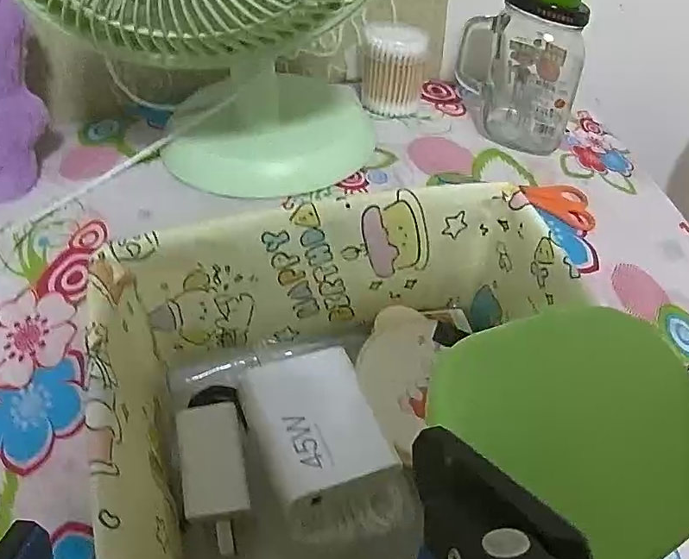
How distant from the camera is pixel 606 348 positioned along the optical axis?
139 mm

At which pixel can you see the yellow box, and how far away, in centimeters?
(130, 438), 16.3 centimeters

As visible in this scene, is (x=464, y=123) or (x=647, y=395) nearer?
(x=647, y=395)

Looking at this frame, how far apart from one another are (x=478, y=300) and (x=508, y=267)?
3.3 cm

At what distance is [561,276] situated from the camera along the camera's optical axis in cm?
21.5

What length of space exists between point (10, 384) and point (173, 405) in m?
0.11

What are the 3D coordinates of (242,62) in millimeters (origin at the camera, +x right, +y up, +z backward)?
(-54, 132, -298)

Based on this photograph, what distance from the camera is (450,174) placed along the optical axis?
412 mm

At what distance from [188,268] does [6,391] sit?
0.491ft

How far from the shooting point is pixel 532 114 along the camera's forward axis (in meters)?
0.41

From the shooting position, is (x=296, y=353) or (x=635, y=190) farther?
(x=635, y=190)

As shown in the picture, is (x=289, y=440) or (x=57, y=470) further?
(x=57, y=470)

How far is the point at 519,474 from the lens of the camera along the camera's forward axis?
11.4cm

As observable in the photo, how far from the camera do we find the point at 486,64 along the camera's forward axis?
1.424 feet

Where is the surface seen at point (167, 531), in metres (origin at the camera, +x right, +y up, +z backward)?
(-0.063, -0.092, -0.171)

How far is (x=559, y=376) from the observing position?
0.13 meters

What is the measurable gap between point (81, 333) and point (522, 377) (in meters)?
0.26

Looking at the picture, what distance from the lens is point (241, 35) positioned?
0.26 metres
